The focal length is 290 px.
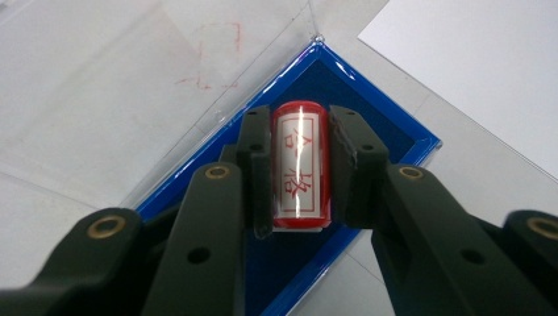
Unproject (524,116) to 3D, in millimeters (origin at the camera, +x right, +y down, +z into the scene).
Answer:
(137, -23, 158)

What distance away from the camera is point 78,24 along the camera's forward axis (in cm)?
17.8

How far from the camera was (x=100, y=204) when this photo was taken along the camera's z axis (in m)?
0.152

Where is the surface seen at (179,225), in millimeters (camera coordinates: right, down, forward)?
(-21, 14, 61)

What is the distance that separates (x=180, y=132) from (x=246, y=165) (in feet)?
0.295

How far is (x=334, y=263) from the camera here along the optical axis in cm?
14.3

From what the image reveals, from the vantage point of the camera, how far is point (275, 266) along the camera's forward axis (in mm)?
131

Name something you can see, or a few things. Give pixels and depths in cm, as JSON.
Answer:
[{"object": "white label", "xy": [300, 163], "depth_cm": 10.3}]

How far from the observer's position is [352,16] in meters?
0.174

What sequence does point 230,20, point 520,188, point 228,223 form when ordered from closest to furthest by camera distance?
point 228,223 < point 520,188 < point 230,20

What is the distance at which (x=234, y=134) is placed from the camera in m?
0.143

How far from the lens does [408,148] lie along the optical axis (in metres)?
0.141

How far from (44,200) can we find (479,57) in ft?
0.849

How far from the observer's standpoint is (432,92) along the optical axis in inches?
6.39

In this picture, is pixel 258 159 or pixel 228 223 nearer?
pixel 228 223

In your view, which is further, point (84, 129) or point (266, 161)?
point (84, 129)

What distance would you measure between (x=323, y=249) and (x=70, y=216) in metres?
0.134

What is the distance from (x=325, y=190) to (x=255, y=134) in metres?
0.033
